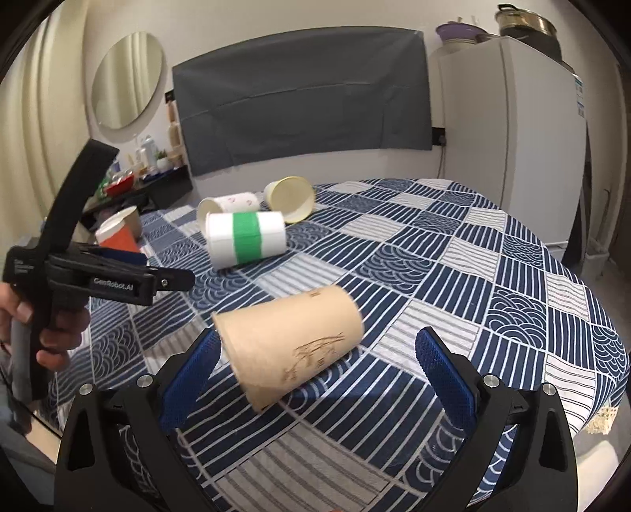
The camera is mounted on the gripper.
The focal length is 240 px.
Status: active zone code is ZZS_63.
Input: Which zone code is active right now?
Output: The active zone code is ZZS_63.
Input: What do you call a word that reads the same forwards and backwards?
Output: A palindrome
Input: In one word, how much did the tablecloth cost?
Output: Unknown
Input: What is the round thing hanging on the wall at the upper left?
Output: A mirror
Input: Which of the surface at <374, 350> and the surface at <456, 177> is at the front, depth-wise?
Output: The surface at <374, 350>.
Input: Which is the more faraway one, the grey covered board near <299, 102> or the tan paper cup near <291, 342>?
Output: The grey covered board.
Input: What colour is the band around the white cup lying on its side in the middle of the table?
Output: Green
